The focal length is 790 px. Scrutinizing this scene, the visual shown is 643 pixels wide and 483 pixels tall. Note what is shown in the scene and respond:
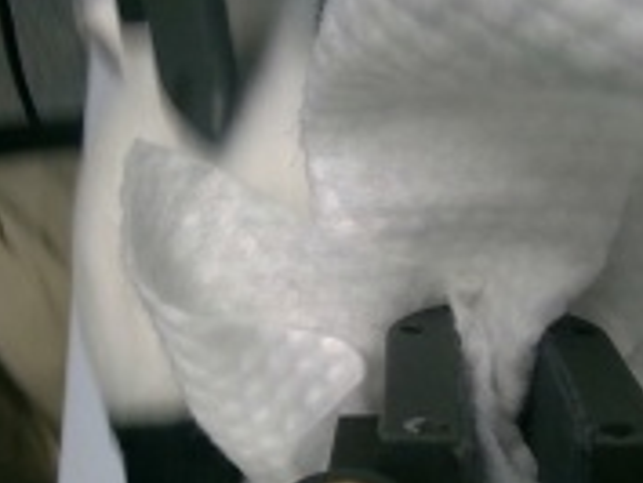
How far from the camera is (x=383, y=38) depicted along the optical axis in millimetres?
96

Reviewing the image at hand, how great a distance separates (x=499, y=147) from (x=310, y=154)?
29mm

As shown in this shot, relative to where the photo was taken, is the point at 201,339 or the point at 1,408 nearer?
the point at 201,339

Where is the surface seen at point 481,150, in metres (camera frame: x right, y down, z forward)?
(0.020, -0.011, 0.100)

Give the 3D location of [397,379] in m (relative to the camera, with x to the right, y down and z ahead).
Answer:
(0.009, 0.015, 0.087)

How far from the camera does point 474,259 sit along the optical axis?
0.112 meters

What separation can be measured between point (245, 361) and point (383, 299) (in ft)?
0.072

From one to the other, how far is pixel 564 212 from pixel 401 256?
0.024 meters

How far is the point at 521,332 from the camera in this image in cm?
10.7

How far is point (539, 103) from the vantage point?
0.093 m

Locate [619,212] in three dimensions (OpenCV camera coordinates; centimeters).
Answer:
(3.8, -0.4, 9.8)

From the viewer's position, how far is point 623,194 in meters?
0.095

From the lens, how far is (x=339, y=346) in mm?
112

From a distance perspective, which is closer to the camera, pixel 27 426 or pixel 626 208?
pixel 626 208

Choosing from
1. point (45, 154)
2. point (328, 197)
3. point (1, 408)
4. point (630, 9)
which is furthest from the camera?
point (45, 154)

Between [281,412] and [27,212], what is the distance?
326mm

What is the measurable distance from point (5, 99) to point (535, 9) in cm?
118.7

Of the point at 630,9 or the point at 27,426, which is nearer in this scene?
the point at 630,9

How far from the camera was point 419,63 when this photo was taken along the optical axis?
0.313 ft

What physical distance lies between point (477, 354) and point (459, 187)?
0.023m

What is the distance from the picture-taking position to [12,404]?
15.28 inches

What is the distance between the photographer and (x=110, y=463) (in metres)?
0.243

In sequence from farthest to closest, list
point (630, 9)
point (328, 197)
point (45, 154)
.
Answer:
point (45, 154)
point (328, 197)
point (630, 9)
